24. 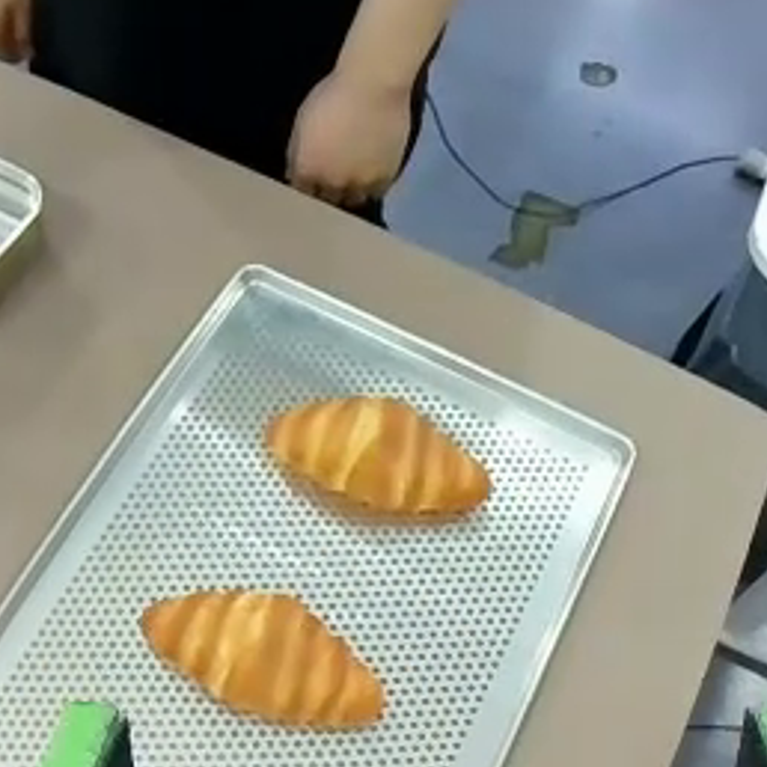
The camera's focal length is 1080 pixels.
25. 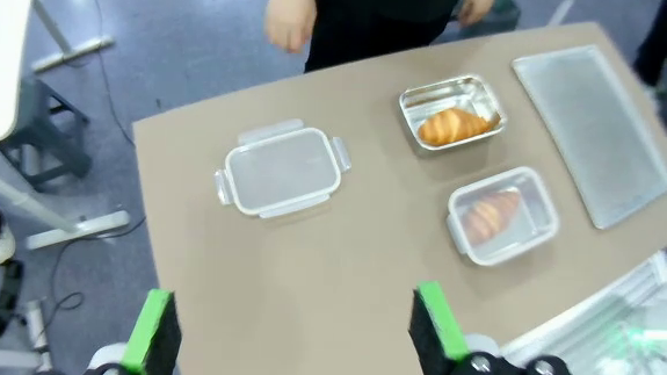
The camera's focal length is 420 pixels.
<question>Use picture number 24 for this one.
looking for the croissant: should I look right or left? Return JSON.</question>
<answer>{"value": "left"}</answer>
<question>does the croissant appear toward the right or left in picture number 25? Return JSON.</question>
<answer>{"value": "right"}</answer>
